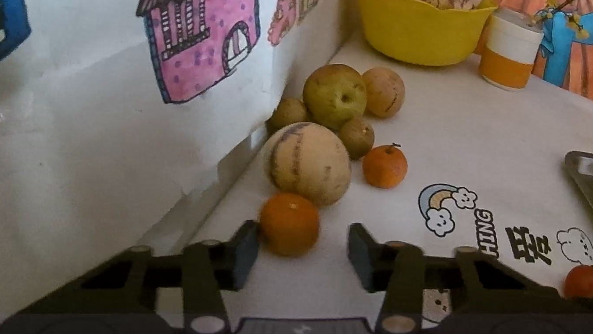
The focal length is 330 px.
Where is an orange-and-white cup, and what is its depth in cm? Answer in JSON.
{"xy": [508, 55], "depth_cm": 35.9}
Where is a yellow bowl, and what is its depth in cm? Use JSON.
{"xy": [411, 31], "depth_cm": 35.6}
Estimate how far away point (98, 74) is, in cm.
8.5
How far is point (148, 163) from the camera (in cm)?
11.4
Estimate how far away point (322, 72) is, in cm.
24.4
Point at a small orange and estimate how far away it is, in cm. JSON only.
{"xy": [289, 218], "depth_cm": 15.2}
